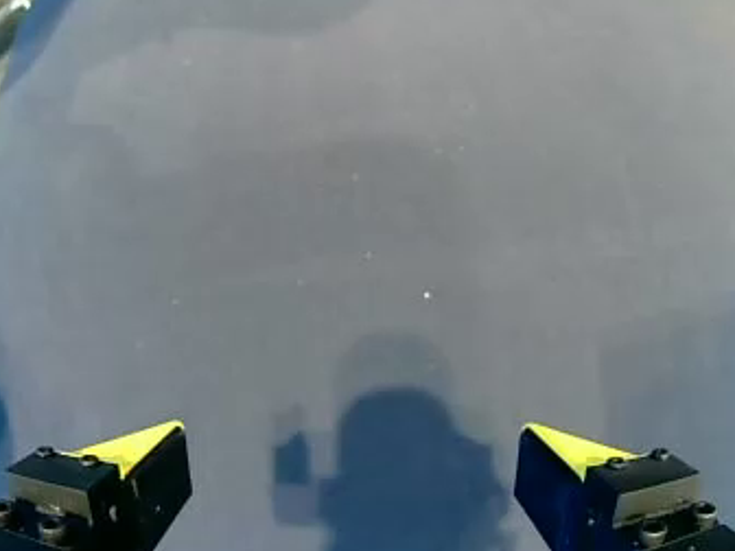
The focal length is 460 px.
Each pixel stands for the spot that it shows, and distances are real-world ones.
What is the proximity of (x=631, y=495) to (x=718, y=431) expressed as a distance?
0.28 m

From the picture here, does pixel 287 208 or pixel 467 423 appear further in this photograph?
pixel 287 208

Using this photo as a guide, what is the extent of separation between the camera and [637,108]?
0.965 ft

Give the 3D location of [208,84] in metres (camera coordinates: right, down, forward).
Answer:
(-0.122, -0.147, 0.319)

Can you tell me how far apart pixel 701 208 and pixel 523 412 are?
0.20m

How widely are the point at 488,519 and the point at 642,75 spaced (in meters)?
0.35

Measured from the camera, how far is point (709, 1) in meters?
0.32

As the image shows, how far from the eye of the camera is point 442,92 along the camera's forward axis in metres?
0.30

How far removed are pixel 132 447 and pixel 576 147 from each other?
12.21 inches

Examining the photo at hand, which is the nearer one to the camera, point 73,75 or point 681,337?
point 681,337

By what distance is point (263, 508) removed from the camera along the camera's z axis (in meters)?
0.25

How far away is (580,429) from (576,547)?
0.672 ft

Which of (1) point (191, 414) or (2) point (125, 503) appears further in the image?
(1) point (191, 414)

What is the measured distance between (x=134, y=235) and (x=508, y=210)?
0.26 metres

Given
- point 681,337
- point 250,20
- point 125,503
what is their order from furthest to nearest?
point 250,20
point 681,337
point 125,503

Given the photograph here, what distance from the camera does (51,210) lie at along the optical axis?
1.001 feet

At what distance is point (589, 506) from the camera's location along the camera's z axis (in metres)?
0.07

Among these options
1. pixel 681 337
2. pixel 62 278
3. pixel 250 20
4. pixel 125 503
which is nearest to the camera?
pixel 125 503

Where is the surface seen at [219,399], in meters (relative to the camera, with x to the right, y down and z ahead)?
(-0.091, 0.077, 0.268)

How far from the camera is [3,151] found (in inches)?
12.76

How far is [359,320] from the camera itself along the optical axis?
0.899 feet

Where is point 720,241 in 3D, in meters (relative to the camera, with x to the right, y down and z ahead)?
(0.263, -0.023, 0.269)

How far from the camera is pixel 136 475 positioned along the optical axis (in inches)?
3.00
